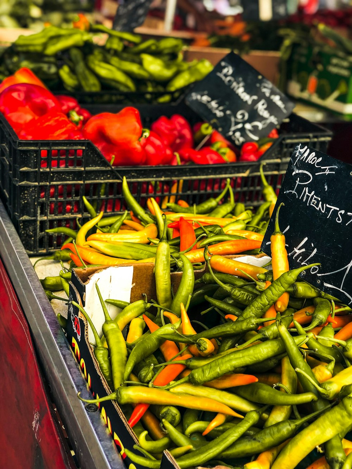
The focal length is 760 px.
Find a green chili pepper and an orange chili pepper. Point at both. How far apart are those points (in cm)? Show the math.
Green chili pepper: at (239, 360), depth ≈ 71.5 cm
Orange chili pepper: at (280, 260), depth ≈ 80.5 cm
Difference across the image ≈ 10.4 cm
Depth difference = 80.5 - 71.5 = 9.0 cm
Distance = sqrt(difference across the image^2 + depth difference^2) = sqrt(10.4^2 + 9.0^2) = 13.8 cm
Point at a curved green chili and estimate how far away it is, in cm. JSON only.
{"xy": [99, 350], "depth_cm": 76.5}
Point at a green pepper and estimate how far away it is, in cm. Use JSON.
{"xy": [110, 73], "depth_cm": 135.6}
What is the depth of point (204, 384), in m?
0.735
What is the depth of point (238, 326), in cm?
74.5
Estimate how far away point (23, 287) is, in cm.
88.4
